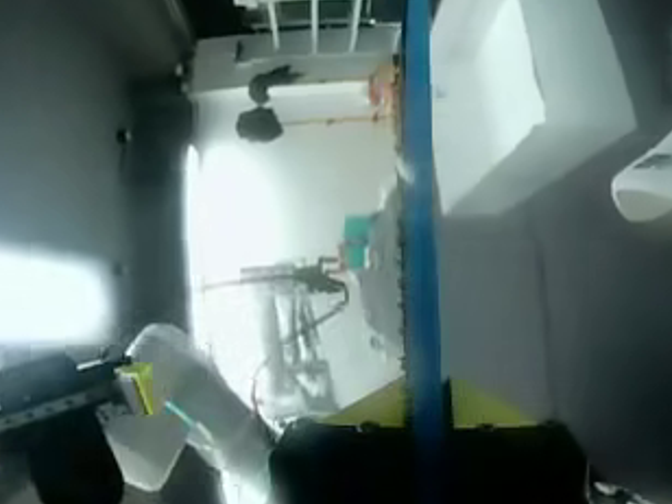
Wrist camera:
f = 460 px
Pixel (622, 68) is how far from the camera? No need to be exact. Say it as you would aloud. Answer: Thirty-four centimetres
Pixel (444, 228) is how far from the camera? No need to be exact. Say it as you would aloud. Answer: One hundred nine centimetres
Pixel (169, 75) is how far from the camera? No need to be exact. Say it as you would aloud. Answer: Four hundred ninety-five centimetres
Pixel (44, 208) is how far from the camera? No need to be exact. Say it as you would aloud. Answer: Three hundred sixteen centimetres
Pixel (380, 369) is how far from the camera? No need to be exact. Say it as you would aloud. Answer: Four hundred thirty-three centimetres
Pixel (548, 252) is how far from the camera? No need to be exact. Say it as you would aloud. Answer: Fifty-six centimetres
How far is pixel (522, 321) from me, looking through this camera? No need to be exact. Say it as you would aloud. Answer: Sixty-seven centimetres
I want to know how far pixel (44, 208) is from pixel (522, 321). No need to be exact. Say it as you would aloud. Answer: Three hundred sixty-six centimetres
